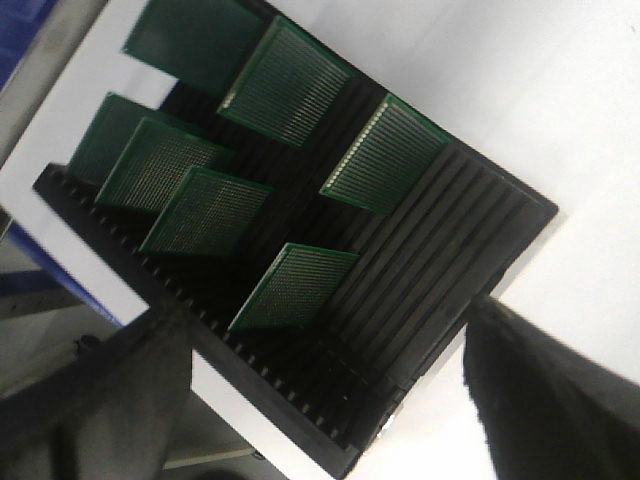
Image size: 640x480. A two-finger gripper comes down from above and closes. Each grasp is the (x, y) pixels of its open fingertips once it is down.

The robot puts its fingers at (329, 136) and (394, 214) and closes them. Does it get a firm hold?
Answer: Yes

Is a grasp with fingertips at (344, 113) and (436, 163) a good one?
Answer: Yes

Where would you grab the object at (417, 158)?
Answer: [[348, 95], [408, 208]]

